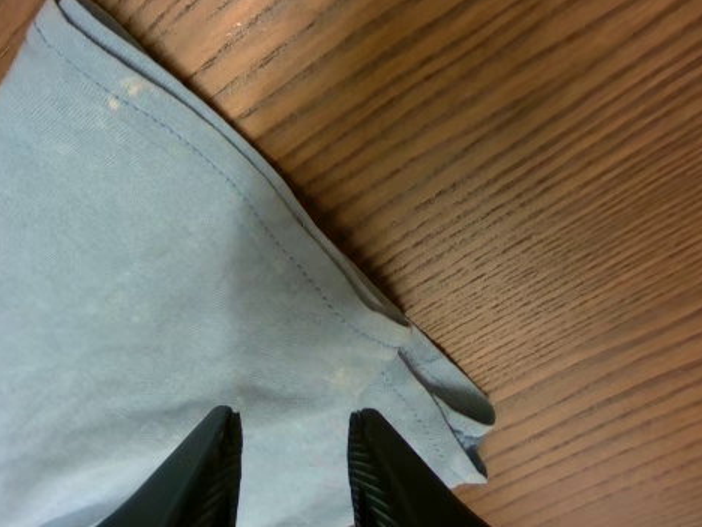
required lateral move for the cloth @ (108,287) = left
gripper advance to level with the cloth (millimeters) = 82
